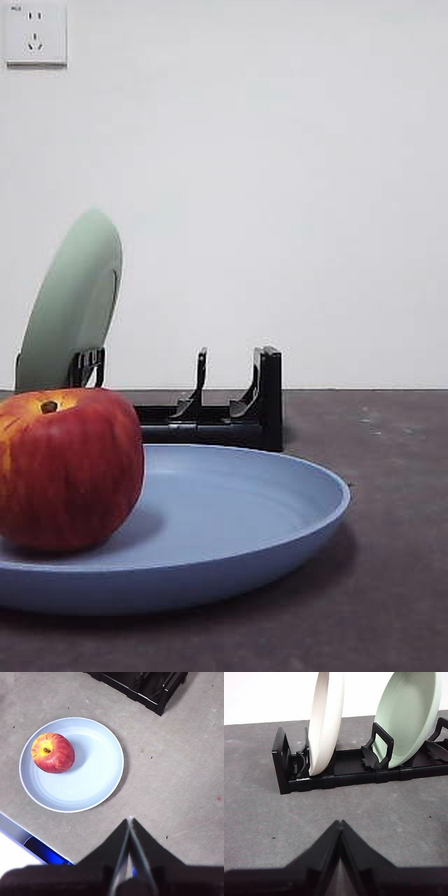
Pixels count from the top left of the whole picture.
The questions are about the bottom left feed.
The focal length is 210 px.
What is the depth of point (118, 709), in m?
0.475
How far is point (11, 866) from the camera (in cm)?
36.8
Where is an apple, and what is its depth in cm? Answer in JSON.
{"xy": [52, 752], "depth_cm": 36.1}
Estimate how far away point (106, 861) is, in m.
0.080
